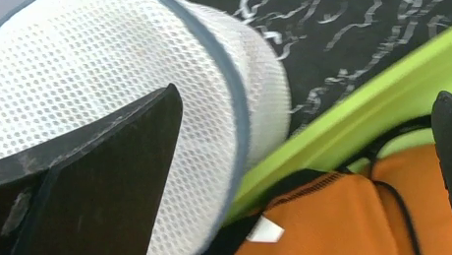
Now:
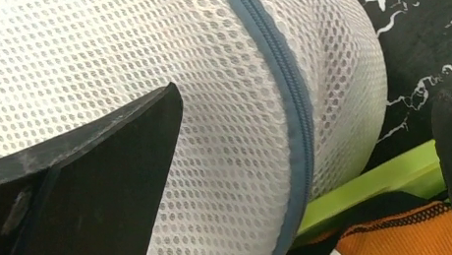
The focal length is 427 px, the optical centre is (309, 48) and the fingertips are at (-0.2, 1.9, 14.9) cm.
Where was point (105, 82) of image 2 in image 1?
[82, 99]
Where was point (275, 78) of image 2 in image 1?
[229, 87]
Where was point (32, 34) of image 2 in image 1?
[19, 70]
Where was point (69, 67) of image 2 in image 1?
[50, 92]
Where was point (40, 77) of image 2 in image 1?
[23, 103]
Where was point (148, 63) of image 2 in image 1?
[121, 82]
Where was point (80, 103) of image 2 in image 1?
[53, 122]
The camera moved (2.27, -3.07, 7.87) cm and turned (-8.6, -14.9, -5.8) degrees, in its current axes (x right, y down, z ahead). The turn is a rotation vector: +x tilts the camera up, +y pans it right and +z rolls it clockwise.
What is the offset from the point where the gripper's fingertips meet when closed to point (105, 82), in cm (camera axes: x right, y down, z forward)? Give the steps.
In image 1: (82, 99)
Lens distortion: small
Without the rotation = (82, 99) rotated by (8.6, 14.9, 5.8) degrees = (210, 17)
Disparity in x = 210 - 105 = 105 px
Pixels from centre = 210 - 309 = -99 px
Depth = (focal length · move right - pixels from centre · move ahead) / disparity = (427 · 2.27 - (-99) · 7.87) / 105 = (969.29 - (-779.13)) / 105 = 1748.42 / 105 = 16.7 cm
Right of the camera = (x - centre x) · depth / focal length = (105 - 309) · 16.7 / 427 = -8.0 cm
Down from the camera = (y - centre y) · depth / focal length = (82 - 48) · 16.7 / 427 = 1.3 cm
Offset = (right, down, depth) - fingertips = (-8.0, 1.3, 16.7) - (-0.2, 1.9, 14.9) = (-7.8, -0.6, 1.8) cm
Between the fingers? no
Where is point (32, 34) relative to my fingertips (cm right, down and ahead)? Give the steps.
In image 1: (19, 70)
Lens distortion: small
Without the rotation = (19, 70) rotated by (8.6, 14.9, 5.8) degrees = (160, -14)
Disparity in x = 160 - 32 = 128 px
Pixels from centre = 160 - 309 = -149 px
Depth = (focal length · move right - pixels from centre · move ahead) / disparity = (427 · 2.27 - (-149) · 7.87) / 128 = (969.29 - (-1172.63)) / 128 = 2141.92 / 128 = 16.7 cm
Right of the camera ≈ -11.0 cm
Down from the camera ≈ -0.5 cm
Offset = (right, down, depth) - fingertips = (-11.0, -0.5, 16.7) - (-0.2, 1.9, 14.9) = (-10.8, -2.4, 1.8) cm
Between the fingers? no
